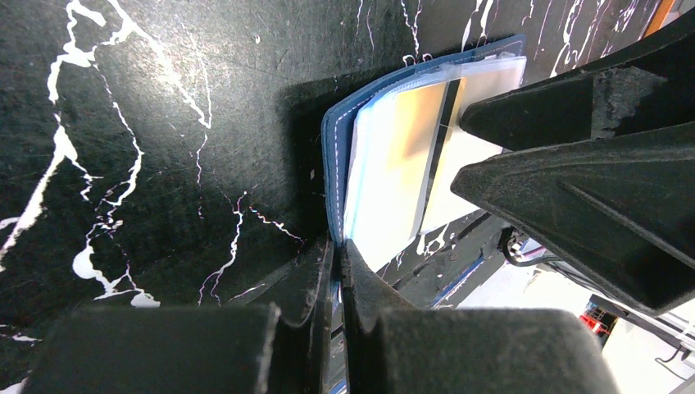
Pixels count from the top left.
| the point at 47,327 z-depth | 0.091 metres |
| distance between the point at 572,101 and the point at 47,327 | 0.202 metres |
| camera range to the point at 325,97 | 0.120 metres |
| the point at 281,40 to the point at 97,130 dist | 0.052 metres |
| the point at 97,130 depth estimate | 0.078 metres |
